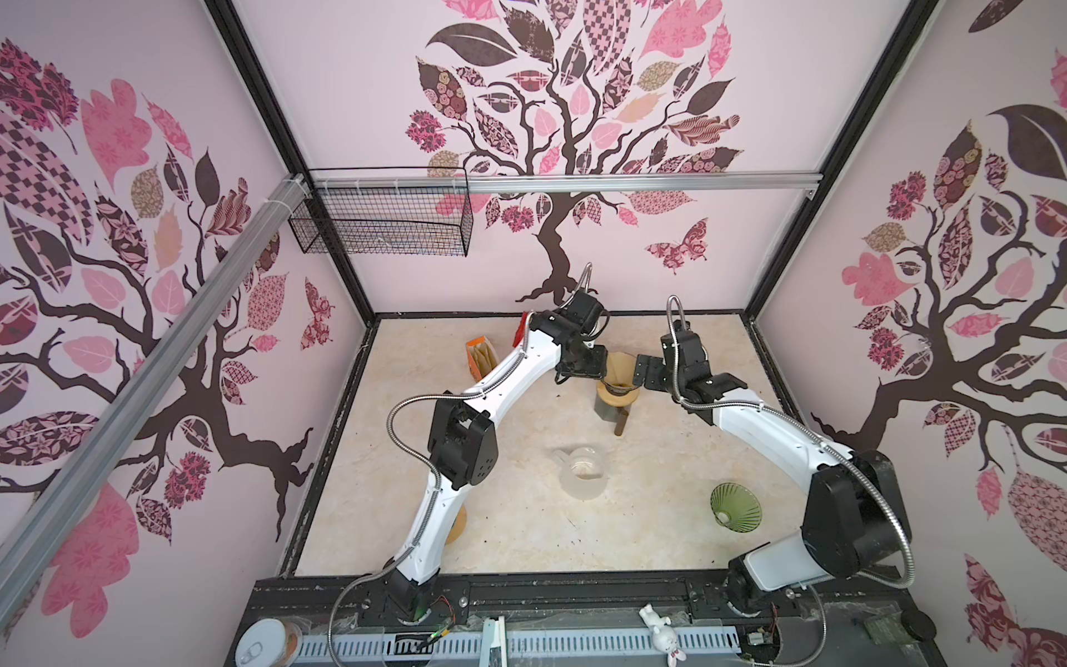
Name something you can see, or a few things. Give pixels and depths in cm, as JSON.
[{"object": "frosted white glass pitcher", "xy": [583, 474], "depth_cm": 91.6}, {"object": "green glass dripper", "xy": [734, 507], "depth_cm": 84.4}, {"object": "black wire basket", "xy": [370, 212], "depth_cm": 96.5}]
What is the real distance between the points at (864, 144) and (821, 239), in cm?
23.7
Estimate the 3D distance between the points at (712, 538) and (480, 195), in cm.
93.0
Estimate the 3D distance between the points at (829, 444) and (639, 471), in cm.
47.9
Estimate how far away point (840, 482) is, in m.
0.44
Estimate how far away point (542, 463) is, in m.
0.93
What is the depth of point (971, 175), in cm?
63.9
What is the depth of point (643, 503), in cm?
87.9
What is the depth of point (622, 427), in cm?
94.0
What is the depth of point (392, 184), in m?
0.91
